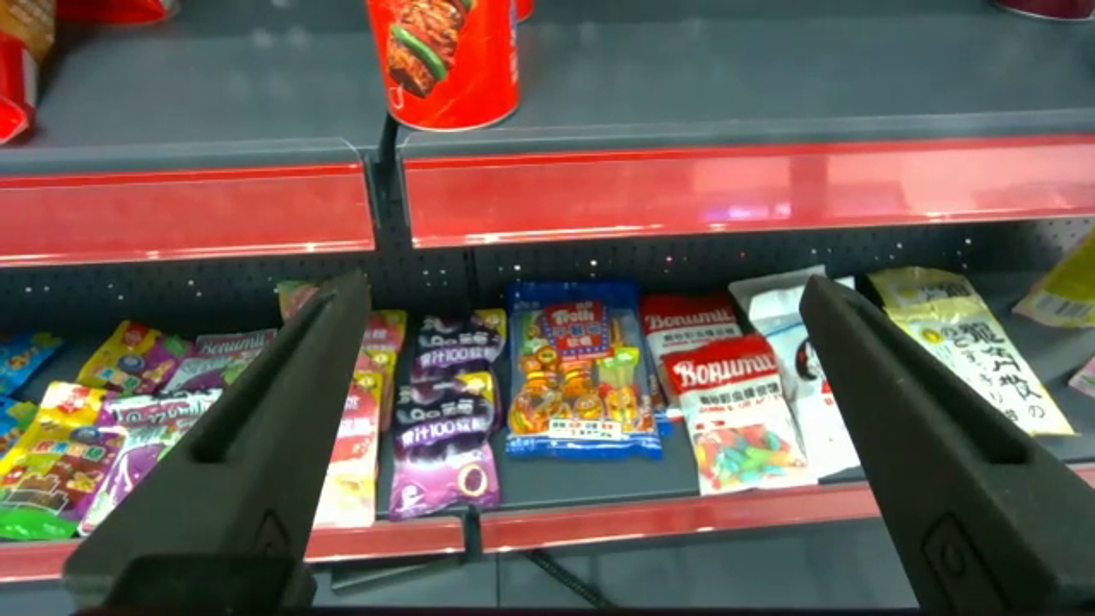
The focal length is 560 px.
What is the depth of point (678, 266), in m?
0.724
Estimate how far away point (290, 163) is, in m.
0.243
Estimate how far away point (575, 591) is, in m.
0.859
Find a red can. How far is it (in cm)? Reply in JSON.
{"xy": [447, 40], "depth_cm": 22.5}
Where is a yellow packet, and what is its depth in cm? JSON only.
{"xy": [952, 325], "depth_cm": 67.4}
